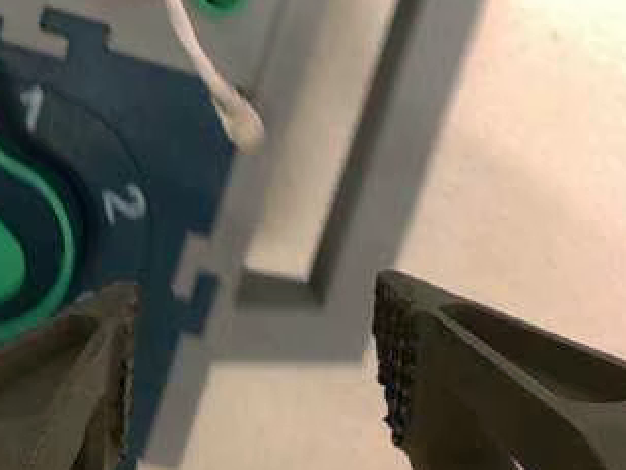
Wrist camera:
Q1. Camera distance of the point at (192, 361)?
A1. 8.6 inches

Q2. Judge whether the point at (472, 60) lies more than 20 inches away from the camera.
A2. no

Q3. Which is closest to the camera between the point at (309, 385) and the point at (11, 194)?
A3. the point at (11, 194)

